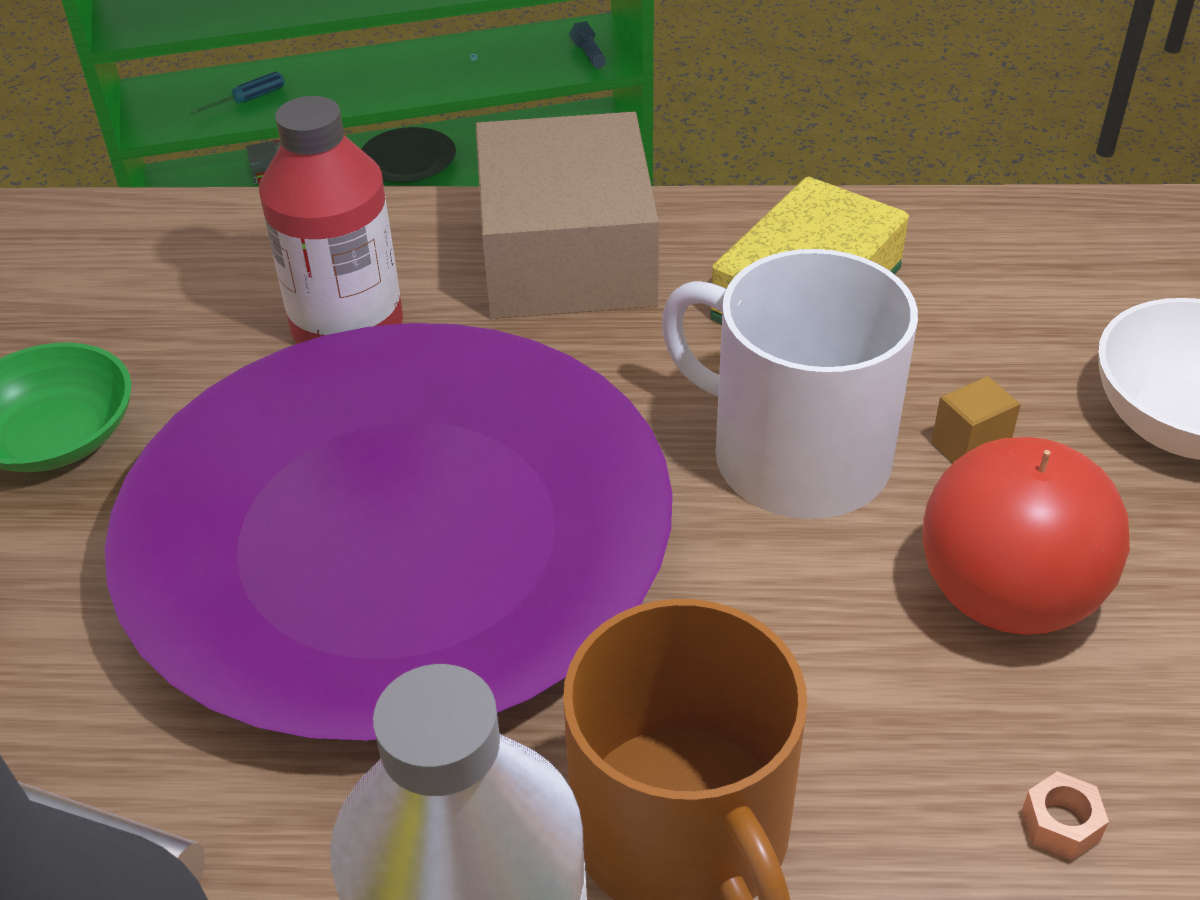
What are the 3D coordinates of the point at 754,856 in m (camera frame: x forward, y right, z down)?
(0.456, 0.049, 0.129)

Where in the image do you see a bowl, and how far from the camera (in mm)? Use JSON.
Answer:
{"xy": [58, 404], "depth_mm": 713}

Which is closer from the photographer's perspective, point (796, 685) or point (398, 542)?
point (796, 685)

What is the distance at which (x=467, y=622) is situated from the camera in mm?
610

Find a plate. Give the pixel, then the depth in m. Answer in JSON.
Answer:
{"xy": [385, 524], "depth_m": 0.651}

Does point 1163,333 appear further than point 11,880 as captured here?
Yes

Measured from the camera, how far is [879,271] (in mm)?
638

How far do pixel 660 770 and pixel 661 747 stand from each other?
0.034 feet

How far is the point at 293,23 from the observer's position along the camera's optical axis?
71.65 inches

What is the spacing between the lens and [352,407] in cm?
70.1

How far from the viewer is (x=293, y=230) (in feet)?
2.25

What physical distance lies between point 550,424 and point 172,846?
0.866ft

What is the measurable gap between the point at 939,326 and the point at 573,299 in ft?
0.63

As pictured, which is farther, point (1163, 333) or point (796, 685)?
point (1163, 333)

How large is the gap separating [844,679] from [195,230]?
1.507 feet

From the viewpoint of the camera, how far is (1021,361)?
0.73m

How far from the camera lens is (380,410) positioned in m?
0.70

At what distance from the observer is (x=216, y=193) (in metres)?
0.85

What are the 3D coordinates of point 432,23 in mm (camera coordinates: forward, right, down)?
(2694, -313, -798)
